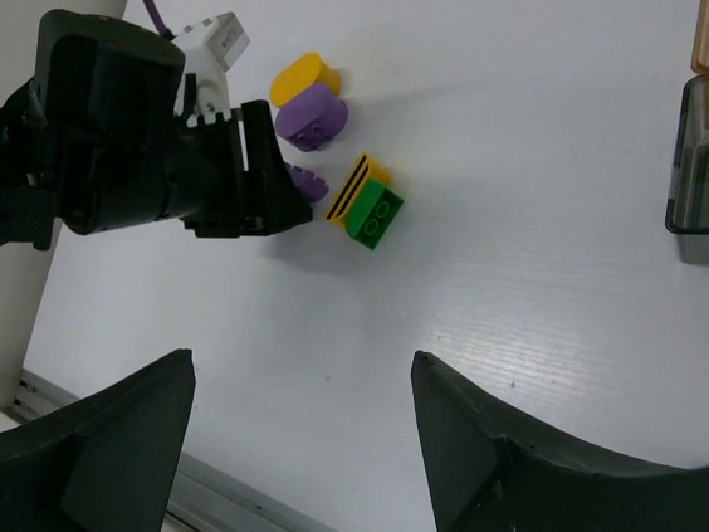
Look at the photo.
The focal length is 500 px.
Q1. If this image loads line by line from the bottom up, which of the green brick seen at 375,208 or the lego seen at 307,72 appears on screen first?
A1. the green brick

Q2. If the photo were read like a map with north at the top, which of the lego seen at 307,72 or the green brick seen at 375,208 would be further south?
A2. the green brick

